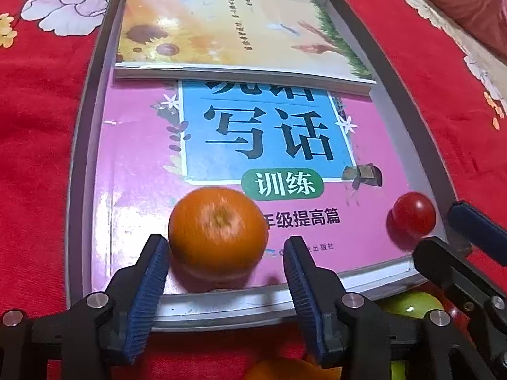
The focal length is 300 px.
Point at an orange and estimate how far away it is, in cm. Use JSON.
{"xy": [218, 233], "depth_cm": 11.3}
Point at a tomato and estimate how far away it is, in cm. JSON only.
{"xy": [413, 214], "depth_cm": 15.5}
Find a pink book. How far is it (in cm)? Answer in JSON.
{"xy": [147, 173], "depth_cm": 15.4}
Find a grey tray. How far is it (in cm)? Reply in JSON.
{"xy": [79, 173], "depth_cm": 12.4}
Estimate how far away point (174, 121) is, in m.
0.174
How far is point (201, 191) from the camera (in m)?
0.126
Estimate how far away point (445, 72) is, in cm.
29.3
